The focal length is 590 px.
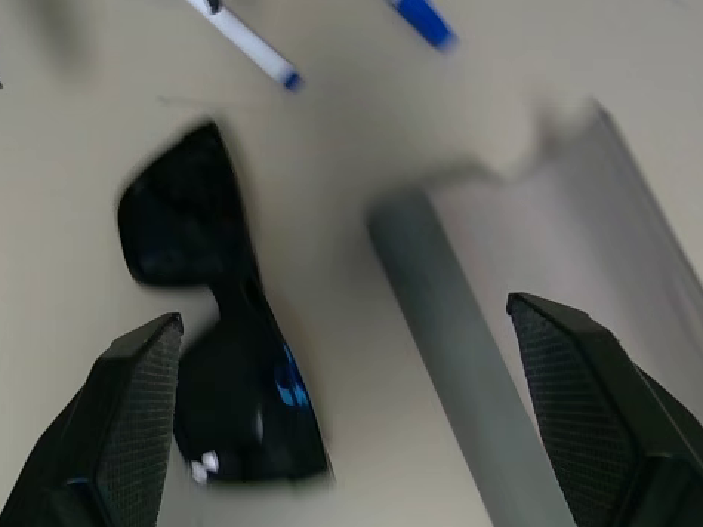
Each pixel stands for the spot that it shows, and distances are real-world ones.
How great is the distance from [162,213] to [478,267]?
12.9cm

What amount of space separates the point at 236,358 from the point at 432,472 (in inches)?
3.38

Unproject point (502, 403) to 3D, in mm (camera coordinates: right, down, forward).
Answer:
(55, 51, 216)

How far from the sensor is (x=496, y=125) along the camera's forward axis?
0.265 m

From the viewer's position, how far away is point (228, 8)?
260mm

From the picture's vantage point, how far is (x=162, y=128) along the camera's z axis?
9.38 inches

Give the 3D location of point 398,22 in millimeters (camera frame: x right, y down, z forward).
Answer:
(21, -108, 271)

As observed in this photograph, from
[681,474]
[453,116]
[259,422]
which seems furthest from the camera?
[453,116]

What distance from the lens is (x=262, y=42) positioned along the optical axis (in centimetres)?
25.8

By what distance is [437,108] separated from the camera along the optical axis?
26.3cm

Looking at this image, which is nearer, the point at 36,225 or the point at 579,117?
the point at 36,225

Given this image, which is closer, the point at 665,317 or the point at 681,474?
the point at 681,474

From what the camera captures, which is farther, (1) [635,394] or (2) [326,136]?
(2) [326,136]

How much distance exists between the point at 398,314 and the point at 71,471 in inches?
6.65

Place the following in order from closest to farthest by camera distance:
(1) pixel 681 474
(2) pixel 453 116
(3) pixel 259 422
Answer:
(1) pixel 681 474 < (3) pixel 259 422 < (2) pixel 453 116

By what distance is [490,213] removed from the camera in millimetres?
253

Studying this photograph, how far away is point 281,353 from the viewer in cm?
21.6

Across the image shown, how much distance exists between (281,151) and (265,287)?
0.059 m

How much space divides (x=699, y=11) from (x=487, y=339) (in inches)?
7.99

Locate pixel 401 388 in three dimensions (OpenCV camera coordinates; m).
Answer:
(0.019, 0.049, 0.226)

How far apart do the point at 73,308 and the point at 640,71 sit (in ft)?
0.891

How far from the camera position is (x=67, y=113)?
0.765 ft

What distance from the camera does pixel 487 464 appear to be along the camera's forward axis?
0.214 m
